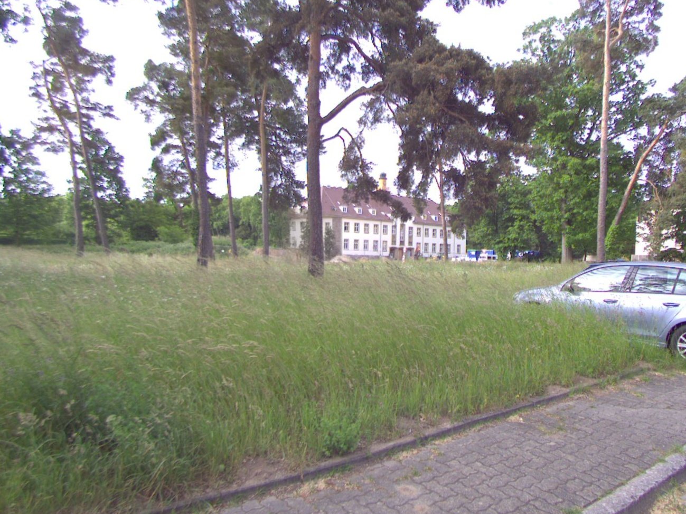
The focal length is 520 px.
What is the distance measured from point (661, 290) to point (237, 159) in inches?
1918

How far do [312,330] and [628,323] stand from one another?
490cm

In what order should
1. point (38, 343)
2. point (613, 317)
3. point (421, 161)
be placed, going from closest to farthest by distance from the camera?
point (38, 343) < point (613, 317) < point (421, 161)

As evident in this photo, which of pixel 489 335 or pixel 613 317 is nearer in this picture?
pixel 489 335

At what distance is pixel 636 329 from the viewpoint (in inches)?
272

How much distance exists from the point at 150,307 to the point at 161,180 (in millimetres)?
51119

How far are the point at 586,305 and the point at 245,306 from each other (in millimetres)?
4943

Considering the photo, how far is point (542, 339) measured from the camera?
602cm

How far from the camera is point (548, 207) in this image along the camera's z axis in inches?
2268

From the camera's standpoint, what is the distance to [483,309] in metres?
6.16

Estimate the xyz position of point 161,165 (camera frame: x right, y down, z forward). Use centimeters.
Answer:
(-1815, -883, 5450)

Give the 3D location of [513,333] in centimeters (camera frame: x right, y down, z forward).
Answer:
(203, 87, 608)

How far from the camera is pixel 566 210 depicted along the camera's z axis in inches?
2168

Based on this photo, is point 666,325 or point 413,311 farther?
point 666,325

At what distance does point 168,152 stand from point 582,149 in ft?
147

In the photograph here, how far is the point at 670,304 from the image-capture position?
726 centimetres

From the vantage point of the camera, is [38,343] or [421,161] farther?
[421,161]

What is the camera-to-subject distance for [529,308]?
676 cm

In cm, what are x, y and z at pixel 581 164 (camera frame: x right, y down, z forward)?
(2354, -873, 5015)

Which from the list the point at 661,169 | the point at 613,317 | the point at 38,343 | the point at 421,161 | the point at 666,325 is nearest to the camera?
the point at 38,343

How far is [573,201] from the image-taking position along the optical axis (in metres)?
52.9

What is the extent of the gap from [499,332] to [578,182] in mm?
52877

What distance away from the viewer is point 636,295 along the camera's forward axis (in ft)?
22.9
